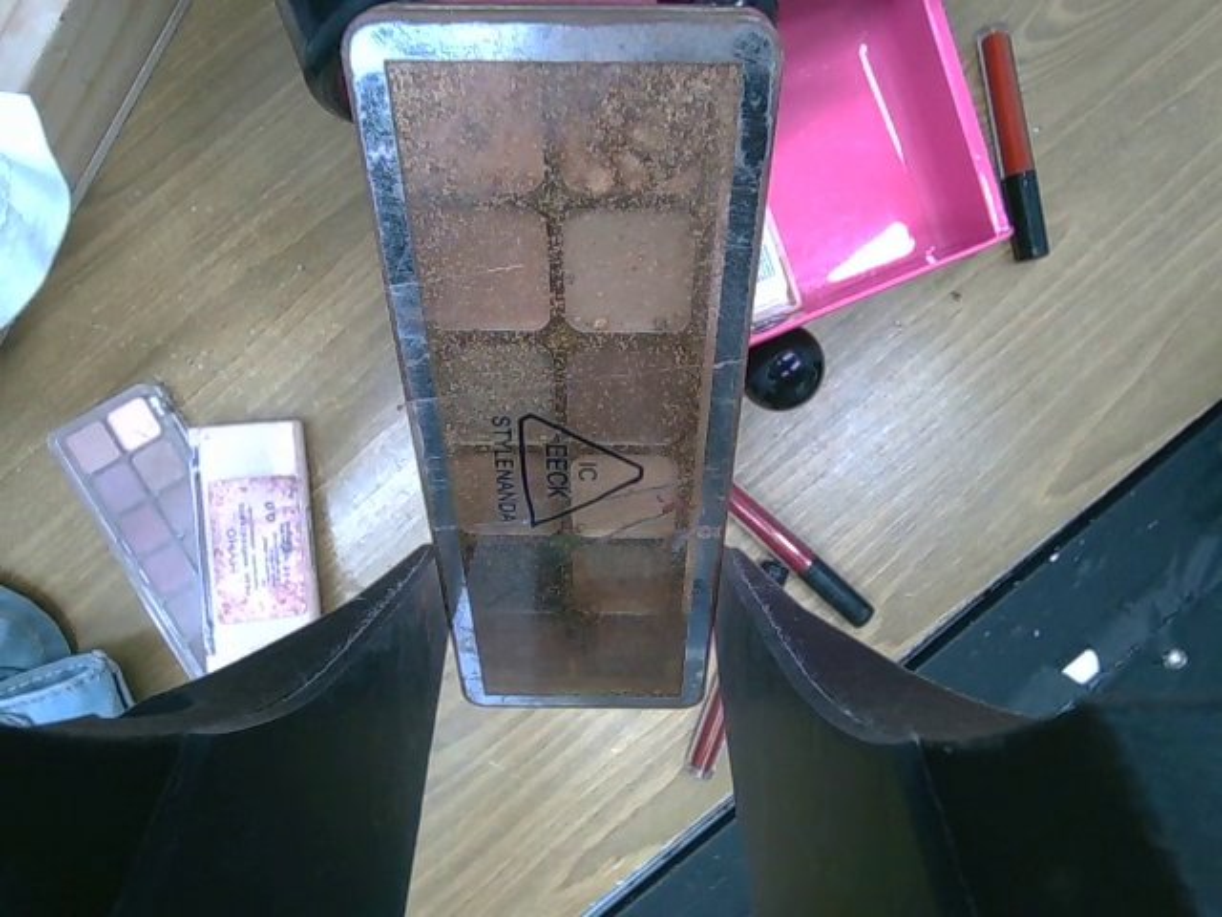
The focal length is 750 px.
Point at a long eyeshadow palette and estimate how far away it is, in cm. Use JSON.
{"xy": [566, 161], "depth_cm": 9.0}
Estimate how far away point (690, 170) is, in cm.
9.1
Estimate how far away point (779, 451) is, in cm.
34.5
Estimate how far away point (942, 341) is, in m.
0.344
